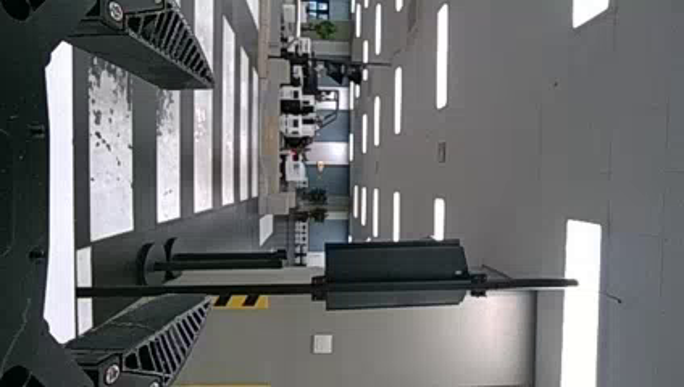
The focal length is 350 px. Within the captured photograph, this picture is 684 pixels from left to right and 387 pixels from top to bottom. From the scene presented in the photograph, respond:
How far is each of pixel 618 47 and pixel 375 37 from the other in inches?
303.09

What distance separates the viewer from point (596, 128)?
6.401 feet

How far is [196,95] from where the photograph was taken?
319.3 centimetres

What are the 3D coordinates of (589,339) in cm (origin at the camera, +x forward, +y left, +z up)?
(198.4, -141.5, -85.0)

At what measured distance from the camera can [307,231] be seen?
12727mm

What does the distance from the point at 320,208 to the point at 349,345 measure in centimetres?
1037.8

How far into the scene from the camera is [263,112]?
6.837 metres

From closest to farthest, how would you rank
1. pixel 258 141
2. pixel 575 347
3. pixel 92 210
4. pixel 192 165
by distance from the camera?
pixel 92 210, pixel 575 347, pixel 192 165, pixel 258 141

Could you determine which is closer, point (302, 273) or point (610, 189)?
point (610, 189)

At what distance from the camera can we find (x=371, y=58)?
9245mm

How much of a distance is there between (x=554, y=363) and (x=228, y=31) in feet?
15.389

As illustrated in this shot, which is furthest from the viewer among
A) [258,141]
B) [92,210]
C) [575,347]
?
[258,141]

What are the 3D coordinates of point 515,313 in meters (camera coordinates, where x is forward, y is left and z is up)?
(2.452, -1.219, -0.864)

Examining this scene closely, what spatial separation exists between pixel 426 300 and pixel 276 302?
105.2 centimetres

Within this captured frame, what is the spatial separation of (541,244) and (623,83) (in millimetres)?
1132

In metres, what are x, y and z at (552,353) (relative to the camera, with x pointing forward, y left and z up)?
(2.301, -1.394, -1.082)

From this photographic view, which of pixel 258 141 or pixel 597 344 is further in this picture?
pixel 258 141

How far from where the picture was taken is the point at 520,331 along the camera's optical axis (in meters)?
2.453

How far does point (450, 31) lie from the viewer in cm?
400.4

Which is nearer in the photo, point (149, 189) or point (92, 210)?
point (92, 210)

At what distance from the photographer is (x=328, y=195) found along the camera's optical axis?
12813 millimetres

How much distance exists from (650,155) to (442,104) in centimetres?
279.6

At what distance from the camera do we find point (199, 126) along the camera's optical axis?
10.657 feet
